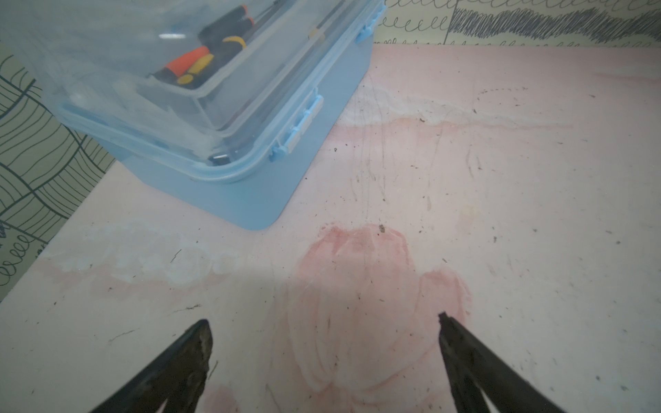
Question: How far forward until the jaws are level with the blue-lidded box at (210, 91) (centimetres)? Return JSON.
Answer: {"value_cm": 5.4}

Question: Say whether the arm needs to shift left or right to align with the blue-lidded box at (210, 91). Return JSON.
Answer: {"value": "left"}

